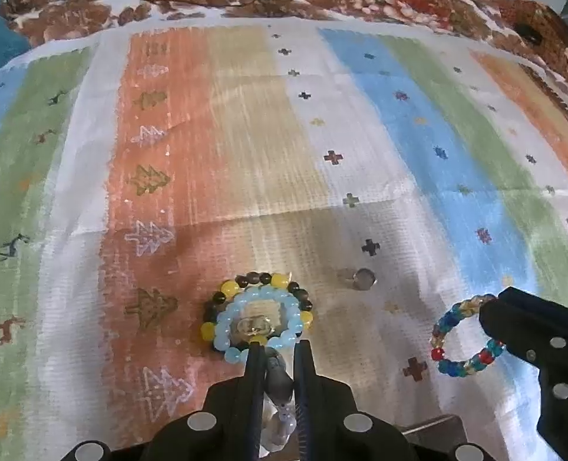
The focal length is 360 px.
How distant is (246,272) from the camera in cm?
29.3

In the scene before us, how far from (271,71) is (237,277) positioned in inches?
12.34

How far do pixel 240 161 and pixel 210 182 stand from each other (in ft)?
0.137

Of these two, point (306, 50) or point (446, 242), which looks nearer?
point (446, 242)

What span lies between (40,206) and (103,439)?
234 mm

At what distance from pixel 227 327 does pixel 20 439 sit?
0.190m

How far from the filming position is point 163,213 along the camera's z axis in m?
0.316

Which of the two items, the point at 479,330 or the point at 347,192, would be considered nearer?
the point at 479,330

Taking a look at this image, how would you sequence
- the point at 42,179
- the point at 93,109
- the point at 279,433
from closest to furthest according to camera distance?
the point at 279,433 → the point at 42,179 → the point at 93,109

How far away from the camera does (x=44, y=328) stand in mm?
238

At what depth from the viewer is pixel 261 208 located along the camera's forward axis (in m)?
0.333

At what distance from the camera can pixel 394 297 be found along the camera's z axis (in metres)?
0.292

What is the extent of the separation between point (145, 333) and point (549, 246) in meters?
0.444

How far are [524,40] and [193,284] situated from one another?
105.5 centimetres

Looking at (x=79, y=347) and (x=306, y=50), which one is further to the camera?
(x=306, y=50)

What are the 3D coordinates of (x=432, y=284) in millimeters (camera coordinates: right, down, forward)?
(134, 46, 304)

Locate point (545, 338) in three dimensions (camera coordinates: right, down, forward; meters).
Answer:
(0.106, 0.040, 0.113)

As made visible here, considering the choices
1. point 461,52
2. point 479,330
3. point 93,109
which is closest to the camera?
point 479,330

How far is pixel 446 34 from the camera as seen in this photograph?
0.677 meters

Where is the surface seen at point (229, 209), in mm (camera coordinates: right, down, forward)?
(-50, -20, 328)

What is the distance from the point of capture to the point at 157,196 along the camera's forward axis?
32.6cm

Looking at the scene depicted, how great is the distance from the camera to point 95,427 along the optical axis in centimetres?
20.0

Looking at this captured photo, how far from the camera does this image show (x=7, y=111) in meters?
0.390
